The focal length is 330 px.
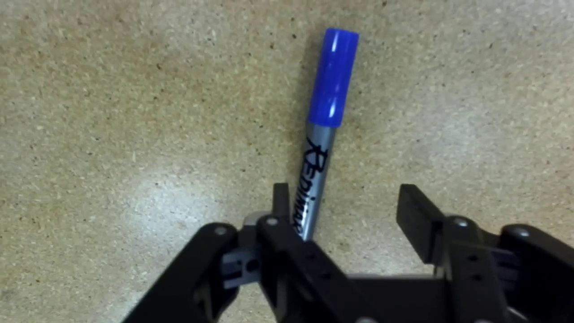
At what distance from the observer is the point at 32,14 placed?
6.46 inches

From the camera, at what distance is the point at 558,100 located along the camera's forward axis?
7.30 inches

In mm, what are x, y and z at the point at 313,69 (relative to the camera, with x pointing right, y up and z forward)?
(14, 50, 176)

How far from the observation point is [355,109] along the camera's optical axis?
0.184 meters

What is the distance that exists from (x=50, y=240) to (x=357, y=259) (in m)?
0.196

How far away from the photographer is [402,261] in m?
0.219

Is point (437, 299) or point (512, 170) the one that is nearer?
point (437, 299)

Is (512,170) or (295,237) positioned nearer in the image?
(295,237)

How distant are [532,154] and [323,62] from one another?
139mm

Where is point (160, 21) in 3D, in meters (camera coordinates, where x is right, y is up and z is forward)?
(-0.064, 0.072, 0.167)

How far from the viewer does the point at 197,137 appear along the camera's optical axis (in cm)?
18.7

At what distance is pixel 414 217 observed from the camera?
0.489 feet

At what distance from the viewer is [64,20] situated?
165 mm

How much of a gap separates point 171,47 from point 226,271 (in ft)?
0.394

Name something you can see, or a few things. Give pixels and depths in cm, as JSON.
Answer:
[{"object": "blue-capped marker", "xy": [321, 134], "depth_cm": 17.2}]

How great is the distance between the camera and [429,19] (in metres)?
0.170

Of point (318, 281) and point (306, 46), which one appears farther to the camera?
point (306, 46)

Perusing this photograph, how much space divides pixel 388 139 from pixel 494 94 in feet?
0.205
